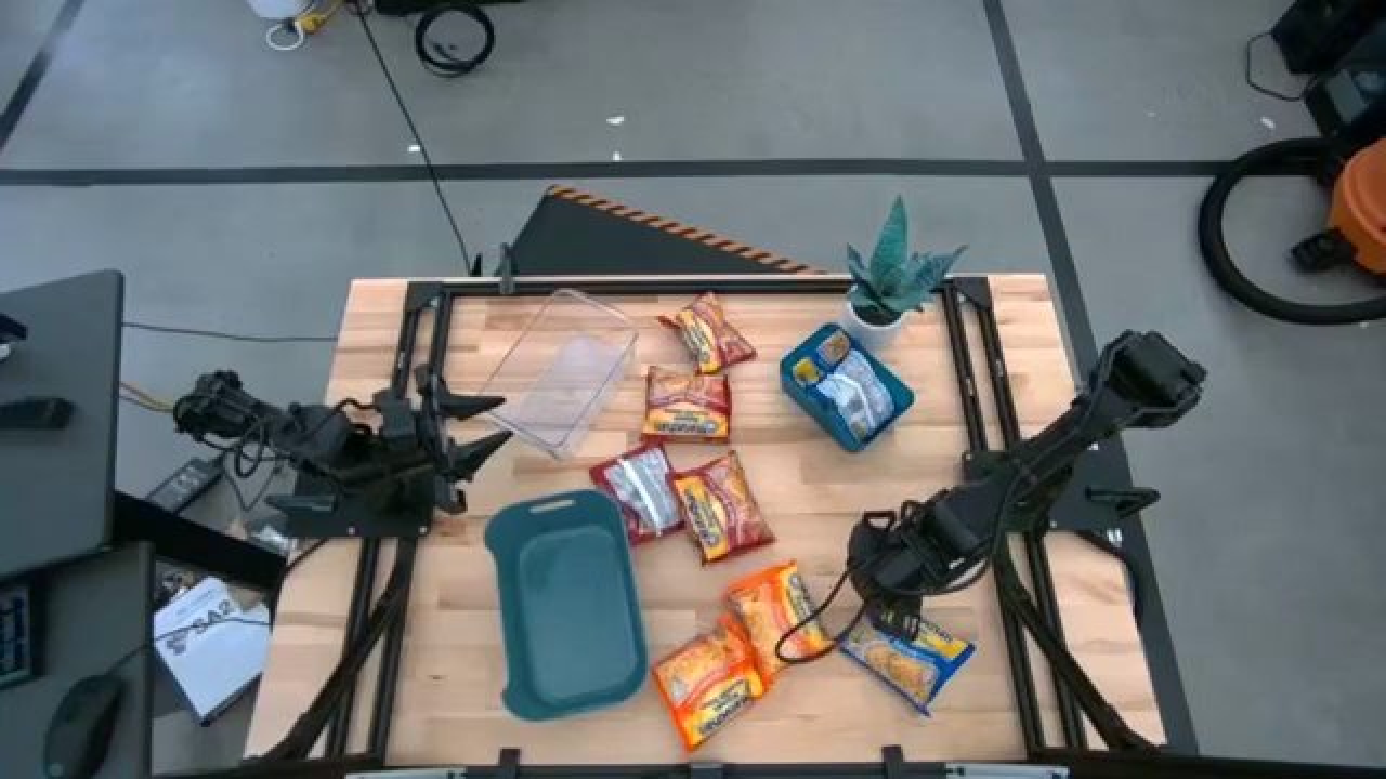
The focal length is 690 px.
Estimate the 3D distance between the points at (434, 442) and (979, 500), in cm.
60.4
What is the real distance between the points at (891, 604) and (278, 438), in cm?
73.4
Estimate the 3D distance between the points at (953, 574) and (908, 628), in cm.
14.1
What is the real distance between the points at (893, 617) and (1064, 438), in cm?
31.0
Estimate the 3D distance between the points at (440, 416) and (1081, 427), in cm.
69.6
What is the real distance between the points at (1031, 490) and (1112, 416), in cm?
10.3
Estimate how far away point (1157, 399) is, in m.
0.68
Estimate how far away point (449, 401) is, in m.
0.81
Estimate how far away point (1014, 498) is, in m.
0.70
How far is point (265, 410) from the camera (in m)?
0.84
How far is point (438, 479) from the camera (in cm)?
76.3
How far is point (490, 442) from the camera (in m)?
0.80
